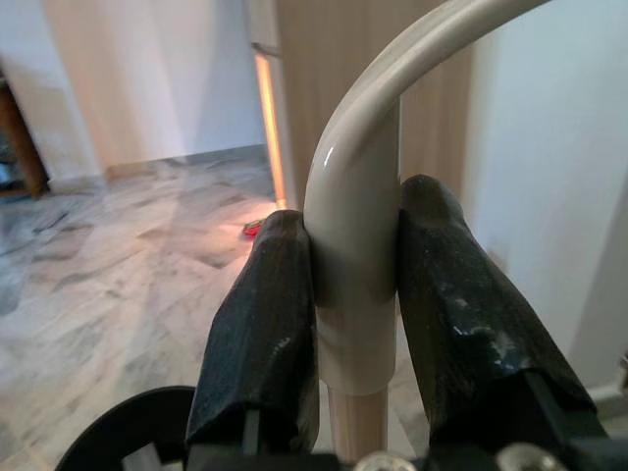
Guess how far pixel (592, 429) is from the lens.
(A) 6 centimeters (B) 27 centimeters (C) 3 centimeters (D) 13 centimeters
A
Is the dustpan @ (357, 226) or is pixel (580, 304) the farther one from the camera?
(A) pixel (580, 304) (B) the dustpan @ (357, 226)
A
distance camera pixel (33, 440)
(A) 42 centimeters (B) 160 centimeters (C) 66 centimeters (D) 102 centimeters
D
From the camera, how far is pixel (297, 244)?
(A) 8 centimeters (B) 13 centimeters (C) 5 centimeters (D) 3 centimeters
A
